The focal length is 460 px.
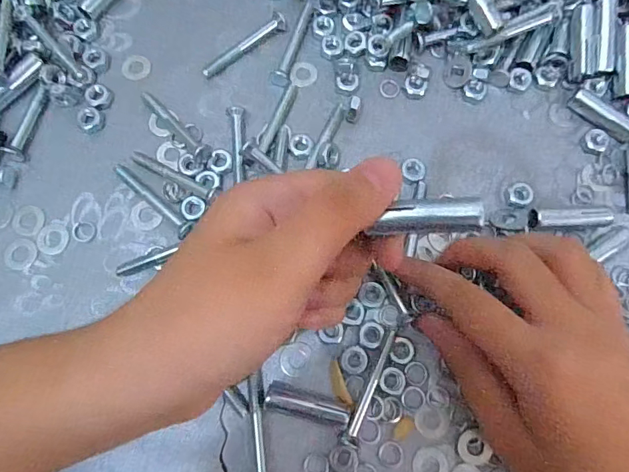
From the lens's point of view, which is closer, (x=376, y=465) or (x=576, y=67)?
(x=376, y=465)

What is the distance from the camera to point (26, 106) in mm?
248

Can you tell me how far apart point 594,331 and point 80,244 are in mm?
238

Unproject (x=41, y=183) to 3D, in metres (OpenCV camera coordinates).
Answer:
(-0.145, -0.028, 0.241)

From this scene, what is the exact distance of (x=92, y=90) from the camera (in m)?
0.253

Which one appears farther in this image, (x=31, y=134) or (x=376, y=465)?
(x=31, y=134)

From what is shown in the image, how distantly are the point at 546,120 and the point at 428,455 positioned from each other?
7.55 inches

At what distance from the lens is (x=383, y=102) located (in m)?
0.262

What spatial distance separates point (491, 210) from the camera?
246 millimetres

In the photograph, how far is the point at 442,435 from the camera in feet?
0.711

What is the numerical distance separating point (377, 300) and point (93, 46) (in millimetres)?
215

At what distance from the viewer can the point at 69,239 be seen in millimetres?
233

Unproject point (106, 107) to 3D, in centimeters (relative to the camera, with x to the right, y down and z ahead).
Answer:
(-11.7, -7.2, 25.3)

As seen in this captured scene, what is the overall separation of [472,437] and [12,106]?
11.45 inches

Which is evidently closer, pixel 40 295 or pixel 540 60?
pixel 40 295

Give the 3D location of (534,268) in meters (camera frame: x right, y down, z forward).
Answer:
(0.090, 0.013, 0.189)

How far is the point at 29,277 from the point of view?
0.228 meters

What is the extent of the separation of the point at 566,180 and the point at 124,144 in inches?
9.51

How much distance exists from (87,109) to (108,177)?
4.3cm

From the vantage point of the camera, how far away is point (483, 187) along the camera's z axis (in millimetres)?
250

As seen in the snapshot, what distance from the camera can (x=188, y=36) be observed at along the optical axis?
27.2 cm
